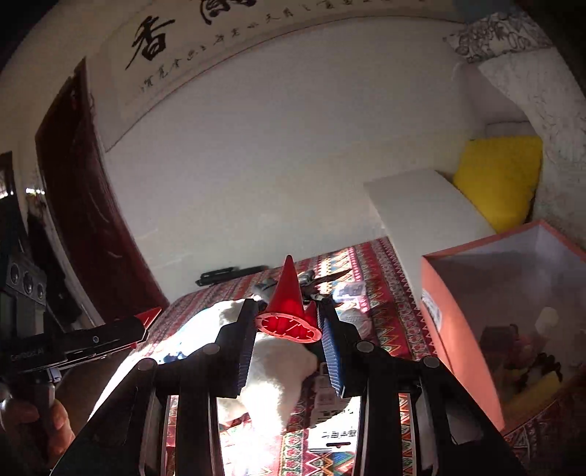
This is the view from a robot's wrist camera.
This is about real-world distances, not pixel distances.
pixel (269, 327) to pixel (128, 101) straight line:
119.9 centimeters
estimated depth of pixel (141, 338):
15.4 centimeters
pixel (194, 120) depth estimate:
72.2 centimeters
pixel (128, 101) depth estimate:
68.9 centimeters
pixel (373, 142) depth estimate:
69.2 centimeters
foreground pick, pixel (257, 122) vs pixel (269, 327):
pixel (269, 327)
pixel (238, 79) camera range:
64.4 centimeters
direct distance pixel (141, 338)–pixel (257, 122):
76.9 centimeters
